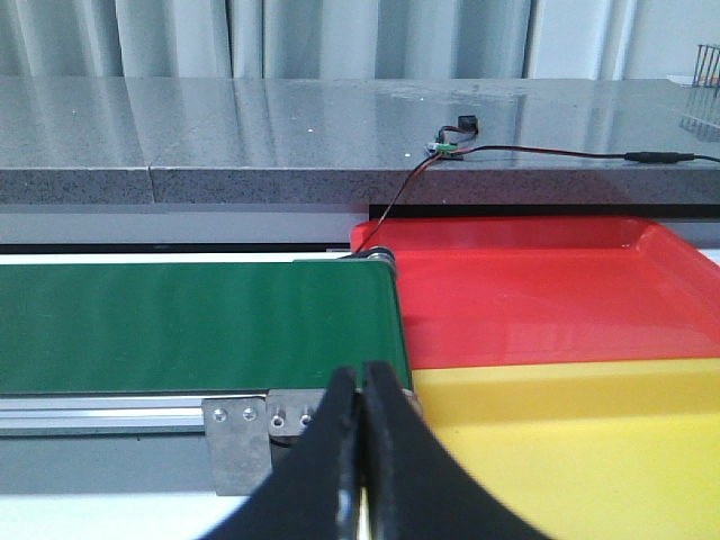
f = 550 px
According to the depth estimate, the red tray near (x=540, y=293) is 521 millimeters from the camera.
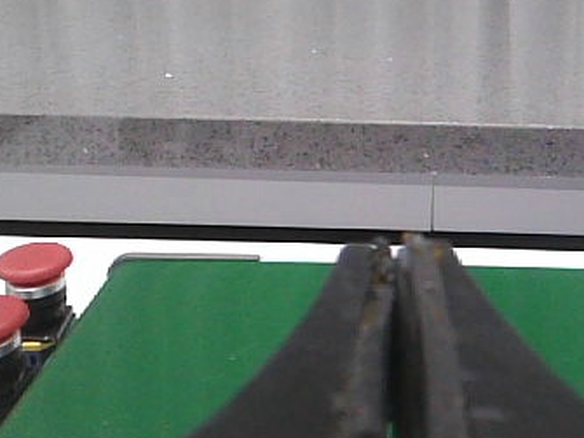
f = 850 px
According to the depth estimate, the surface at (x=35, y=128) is 631 millimeters from the camera.
